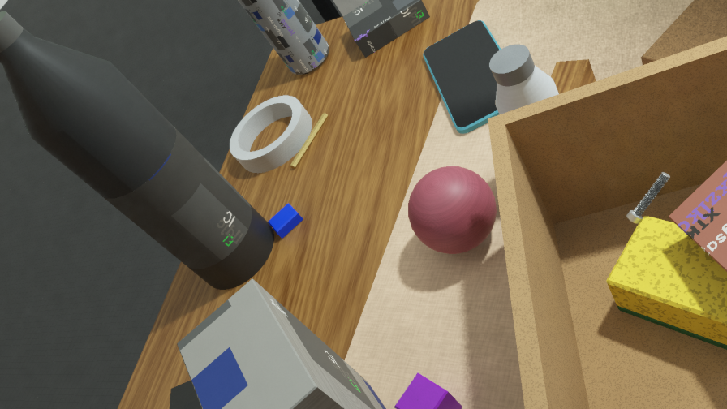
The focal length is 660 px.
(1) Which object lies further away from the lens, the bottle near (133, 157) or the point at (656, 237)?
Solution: The bottle near (133, 157)
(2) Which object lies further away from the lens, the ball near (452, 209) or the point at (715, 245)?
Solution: The ball near (452, 209)
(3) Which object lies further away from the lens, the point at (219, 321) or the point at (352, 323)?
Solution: The point at (352, 323)
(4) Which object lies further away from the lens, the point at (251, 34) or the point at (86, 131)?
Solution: The point at (251, 34)
